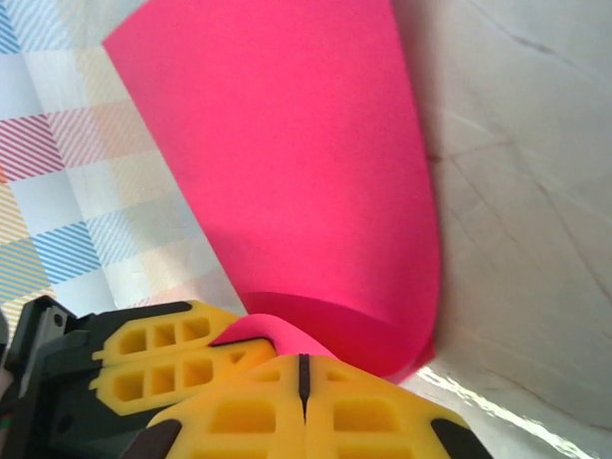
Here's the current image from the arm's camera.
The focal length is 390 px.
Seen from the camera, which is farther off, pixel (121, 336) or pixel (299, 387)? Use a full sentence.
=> Ranking pixel (121, 336) and pixel (299, 387) by depth, the farther comes out as pixel (121, 336).
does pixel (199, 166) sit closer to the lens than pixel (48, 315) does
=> yes
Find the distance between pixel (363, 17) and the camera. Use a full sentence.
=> The distance between the lens and pixel (363, 17) is 2.7 inches.
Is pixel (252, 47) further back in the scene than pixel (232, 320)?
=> no
